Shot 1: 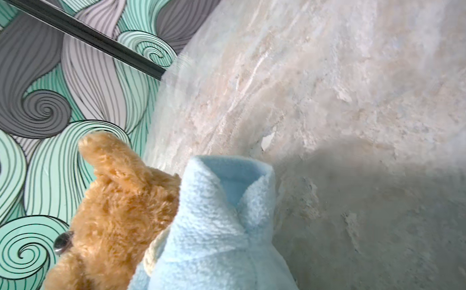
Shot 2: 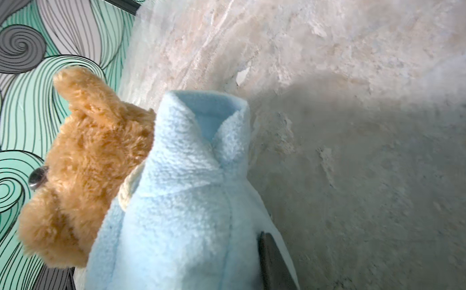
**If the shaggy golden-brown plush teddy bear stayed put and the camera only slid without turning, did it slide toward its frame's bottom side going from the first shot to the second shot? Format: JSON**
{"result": "yes"}

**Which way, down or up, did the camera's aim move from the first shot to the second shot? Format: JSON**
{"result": "down"}

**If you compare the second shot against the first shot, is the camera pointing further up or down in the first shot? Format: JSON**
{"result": "up"}

